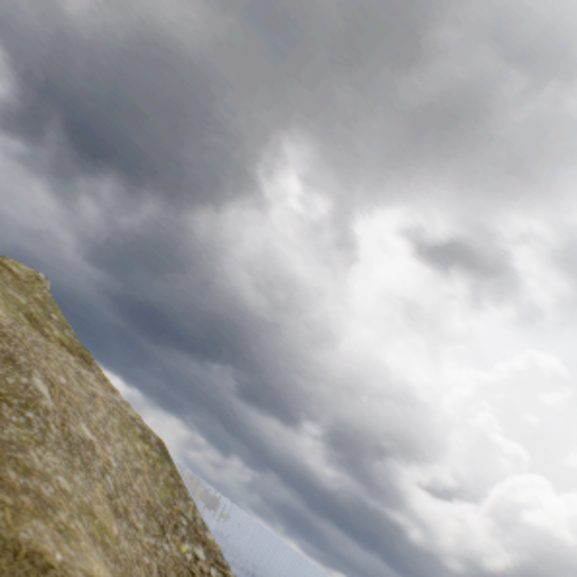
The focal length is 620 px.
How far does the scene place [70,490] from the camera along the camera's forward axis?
30.5m

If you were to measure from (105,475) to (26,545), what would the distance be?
1568cm

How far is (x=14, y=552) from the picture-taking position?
2176cm

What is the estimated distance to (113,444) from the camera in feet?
142

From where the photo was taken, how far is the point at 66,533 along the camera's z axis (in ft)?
86.5

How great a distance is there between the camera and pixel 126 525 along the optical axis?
122 ft

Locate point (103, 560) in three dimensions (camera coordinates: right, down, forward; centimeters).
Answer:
(-926, 1358, 2934)

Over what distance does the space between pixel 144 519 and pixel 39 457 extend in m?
12.5

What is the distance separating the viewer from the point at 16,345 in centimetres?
3754

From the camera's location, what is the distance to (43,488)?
28.0 m

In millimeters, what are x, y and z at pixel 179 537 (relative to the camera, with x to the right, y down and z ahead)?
(-8123, 18298, 43525)

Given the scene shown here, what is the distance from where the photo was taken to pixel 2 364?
3455 cm

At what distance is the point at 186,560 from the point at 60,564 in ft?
69.3

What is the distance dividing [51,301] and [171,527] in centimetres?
3502

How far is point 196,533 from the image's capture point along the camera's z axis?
45.7 m

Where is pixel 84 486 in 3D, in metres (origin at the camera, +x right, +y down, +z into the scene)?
(-11.59, 11.28, 33.53)
